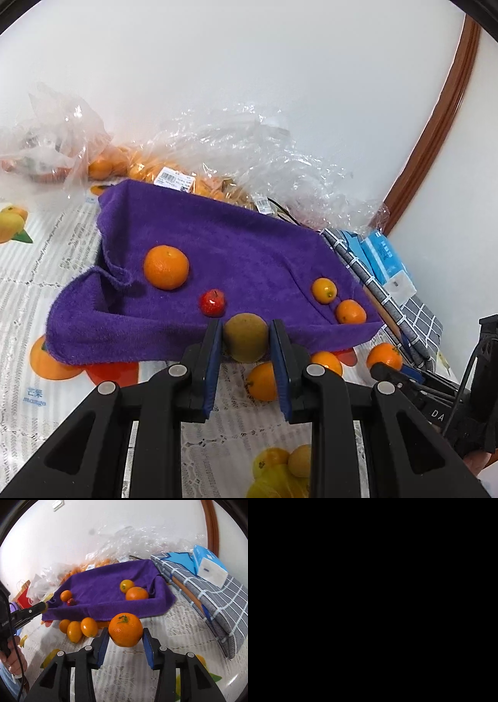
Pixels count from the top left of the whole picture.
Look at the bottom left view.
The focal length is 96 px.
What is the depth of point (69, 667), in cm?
6.0
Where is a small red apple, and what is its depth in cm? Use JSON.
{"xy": [71, 602], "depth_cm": 22.6}
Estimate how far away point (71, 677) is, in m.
0.103
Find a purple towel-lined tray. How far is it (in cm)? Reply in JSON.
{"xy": [108, 584], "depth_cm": 27.6}
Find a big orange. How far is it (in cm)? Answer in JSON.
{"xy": [125, 629], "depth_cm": 10.0}
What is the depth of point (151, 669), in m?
0.102
